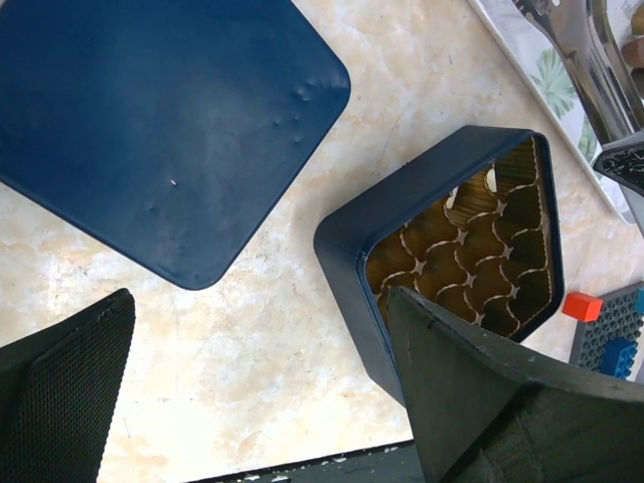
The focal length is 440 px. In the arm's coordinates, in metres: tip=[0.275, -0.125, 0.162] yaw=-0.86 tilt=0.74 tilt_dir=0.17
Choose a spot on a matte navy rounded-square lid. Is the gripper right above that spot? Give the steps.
Matte navy rounded-square lid: at (145, 110)
Spot straight below the gripper: (166, 221)
Error right in the image ≈ -0.009 m
Error up in the image ≈ 0.066 m
Image right, in the arm's axes = (cos(yaw), sin(yaw)) = (cos(-0.86), sin(-0.86)) = (0.652, -0.758)
Image up, in the arm's axes = (-sin(yaw), cos(yaw)) = (0.758, 0.652)
Move = error right * image right + error up * image up = -0.009 * (0.652, -0.758) + 0.066 * (0.758, 0.652) = (0.044, 0.050) m
Goal = tip + move = (0.275, -0.125) + (0.044, 0.050) = (0.319, -0.075) m
Length of the move = sqrt(0.044^2 + 0.050^2) = 0.067 m
Lined up (within 0.02 m)? 0.067 >= 0.02, so no
